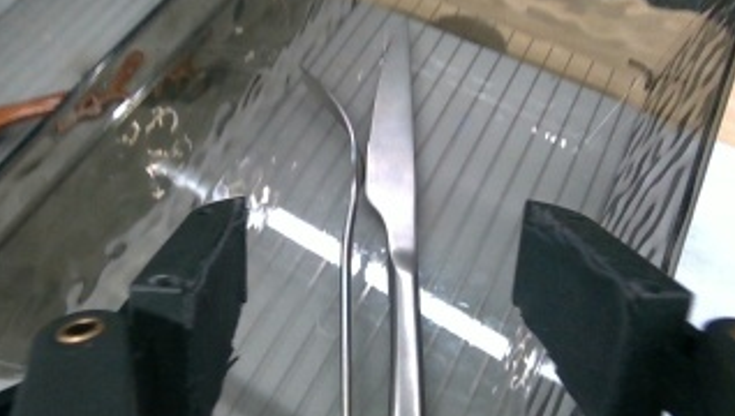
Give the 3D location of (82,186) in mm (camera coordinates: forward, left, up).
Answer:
(166, 98, 8)

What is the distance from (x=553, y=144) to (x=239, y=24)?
147 millimetres

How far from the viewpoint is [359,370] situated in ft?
0.618

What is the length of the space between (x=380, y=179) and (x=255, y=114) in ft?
0.221

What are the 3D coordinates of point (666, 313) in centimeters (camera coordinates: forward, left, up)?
(7.0, -4.0, -1.4)

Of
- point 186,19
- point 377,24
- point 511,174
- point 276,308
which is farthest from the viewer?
point 377,24

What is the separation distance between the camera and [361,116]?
234mm

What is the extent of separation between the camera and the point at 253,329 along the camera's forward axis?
0.194 meters

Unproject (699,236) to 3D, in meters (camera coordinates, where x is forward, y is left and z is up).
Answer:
(0.214, -0.135, -0.012)

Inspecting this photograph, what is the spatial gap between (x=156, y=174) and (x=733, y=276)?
0.234m

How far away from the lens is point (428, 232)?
8.33 inches

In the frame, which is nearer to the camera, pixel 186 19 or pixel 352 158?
pixel 186 19

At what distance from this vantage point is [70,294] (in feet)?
0.615

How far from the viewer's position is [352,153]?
0.226 m

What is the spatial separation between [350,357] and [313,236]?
0.166 feet

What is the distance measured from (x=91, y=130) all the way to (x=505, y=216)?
161 mm

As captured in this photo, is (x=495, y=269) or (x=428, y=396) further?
(x=495, y=269)

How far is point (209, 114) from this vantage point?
8.48 inches

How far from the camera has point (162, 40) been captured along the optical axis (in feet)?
0.558

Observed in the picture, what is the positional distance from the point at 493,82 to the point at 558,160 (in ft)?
0.163

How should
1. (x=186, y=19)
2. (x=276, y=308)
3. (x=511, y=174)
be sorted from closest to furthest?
(x=186, y=19) → (x=276, y=308) → (x=511, y=174)

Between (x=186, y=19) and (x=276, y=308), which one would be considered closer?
(x=186, y=19)

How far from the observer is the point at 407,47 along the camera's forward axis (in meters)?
0.253
